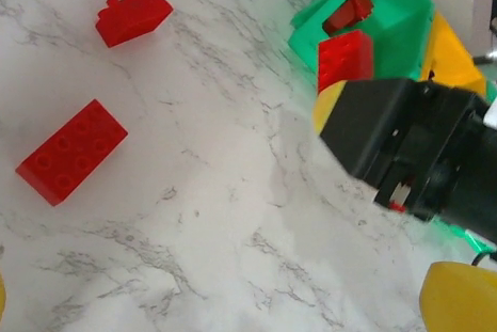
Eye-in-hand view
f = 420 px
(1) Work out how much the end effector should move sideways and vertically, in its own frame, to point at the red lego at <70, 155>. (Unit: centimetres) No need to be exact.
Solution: 8 centimetres to the left, 5 centimetres down
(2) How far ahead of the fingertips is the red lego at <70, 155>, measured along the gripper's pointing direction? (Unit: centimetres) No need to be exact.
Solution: 14 centimetres
